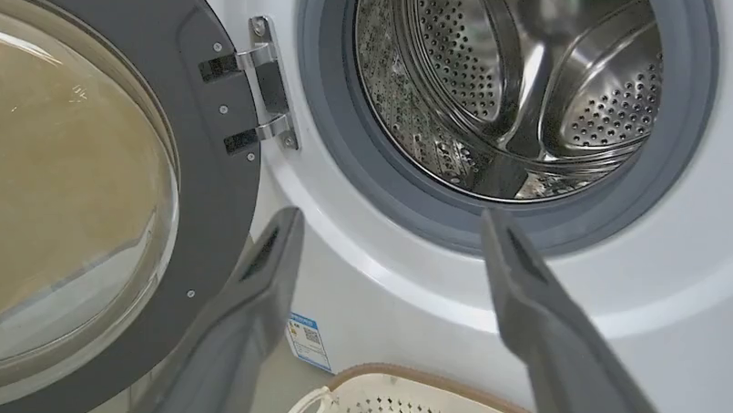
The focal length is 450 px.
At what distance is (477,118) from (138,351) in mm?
610

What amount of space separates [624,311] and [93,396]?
484 mm

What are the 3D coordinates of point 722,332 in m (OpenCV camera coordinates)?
(0.271, 0.096, 0.323)

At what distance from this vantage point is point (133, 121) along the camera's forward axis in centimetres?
37.0

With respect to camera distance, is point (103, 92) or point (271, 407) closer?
point (103, 92)

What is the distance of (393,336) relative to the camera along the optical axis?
0.555 m

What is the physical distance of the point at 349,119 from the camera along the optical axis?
47.9cm

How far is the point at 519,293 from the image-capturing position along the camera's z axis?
87mm

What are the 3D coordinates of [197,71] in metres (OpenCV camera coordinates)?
(-0.152, -0.121, 0.401)

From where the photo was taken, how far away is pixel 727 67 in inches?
10.06

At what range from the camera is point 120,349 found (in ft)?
1.368

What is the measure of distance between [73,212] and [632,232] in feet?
1.460

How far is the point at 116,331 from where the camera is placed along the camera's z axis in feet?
1.340

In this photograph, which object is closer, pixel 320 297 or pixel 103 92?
pixel 103 92

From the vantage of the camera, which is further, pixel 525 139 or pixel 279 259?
pixel 525 139

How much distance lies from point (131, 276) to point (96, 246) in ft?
0.140

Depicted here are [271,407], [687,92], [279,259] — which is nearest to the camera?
[279,259]

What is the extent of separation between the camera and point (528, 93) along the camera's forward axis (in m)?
0.705

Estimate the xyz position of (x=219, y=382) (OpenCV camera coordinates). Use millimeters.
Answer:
(-23, 27, 70)

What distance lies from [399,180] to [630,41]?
40.2 centimetres

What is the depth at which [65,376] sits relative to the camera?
390 millimetres

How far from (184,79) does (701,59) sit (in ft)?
1.287

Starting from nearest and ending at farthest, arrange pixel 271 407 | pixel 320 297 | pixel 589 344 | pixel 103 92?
pixel 589 344, pixel 103 92, pixel 320 297, pixel 271 407
